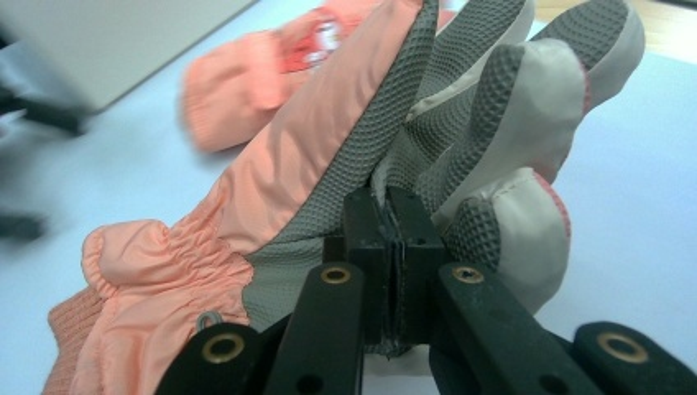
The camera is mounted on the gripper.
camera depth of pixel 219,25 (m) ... 0.347
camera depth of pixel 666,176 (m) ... 0.199
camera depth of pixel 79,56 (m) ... 0.276
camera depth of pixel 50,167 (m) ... 0.280
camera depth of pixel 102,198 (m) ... 0.256
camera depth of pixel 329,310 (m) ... 0.062
